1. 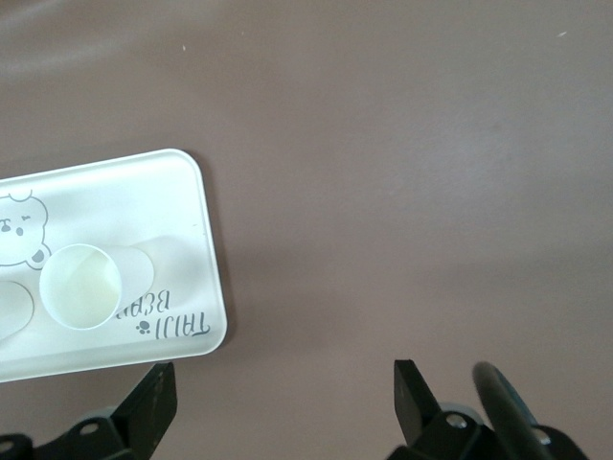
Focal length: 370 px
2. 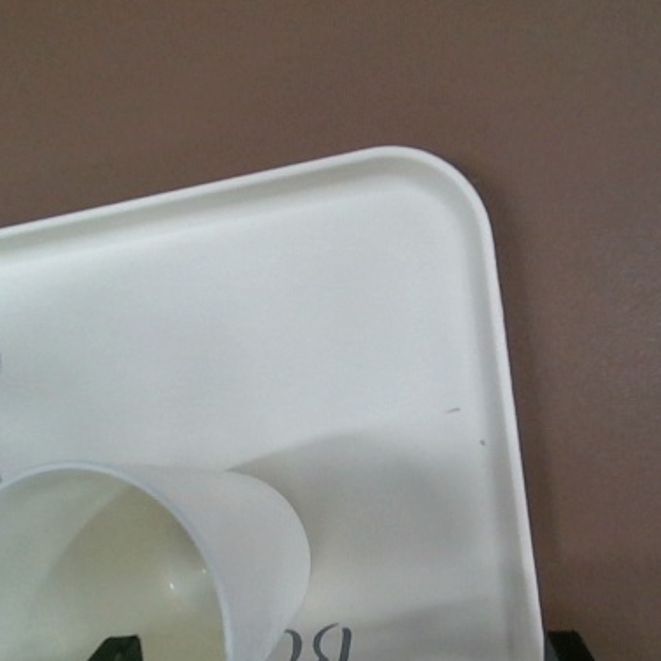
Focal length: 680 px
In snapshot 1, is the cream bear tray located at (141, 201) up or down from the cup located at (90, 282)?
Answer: up
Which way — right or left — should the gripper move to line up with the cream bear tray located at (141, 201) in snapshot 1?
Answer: left
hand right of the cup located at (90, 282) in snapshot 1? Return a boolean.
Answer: true
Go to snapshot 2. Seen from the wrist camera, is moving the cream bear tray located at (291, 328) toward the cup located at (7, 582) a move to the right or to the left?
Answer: left
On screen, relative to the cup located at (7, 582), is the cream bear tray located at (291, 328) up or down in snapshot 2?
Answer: up
